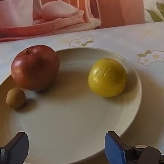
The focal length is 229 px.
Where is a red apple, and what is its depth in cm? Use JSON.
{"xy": [36, 67], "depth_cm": 29.1}
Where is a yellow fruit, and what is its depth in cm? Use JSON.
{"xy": [107, 77], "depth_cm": 26.0}
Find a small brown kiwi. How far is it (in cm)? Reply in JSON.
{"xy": [16, 98], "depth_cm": 30.3}
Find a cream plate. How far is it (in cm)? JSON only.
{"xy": [77, 138], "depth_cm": 25.1}
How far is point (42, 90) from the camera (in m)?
0.320
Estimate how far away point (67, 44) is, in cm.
42.1
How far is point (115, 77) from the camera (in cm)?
25.9
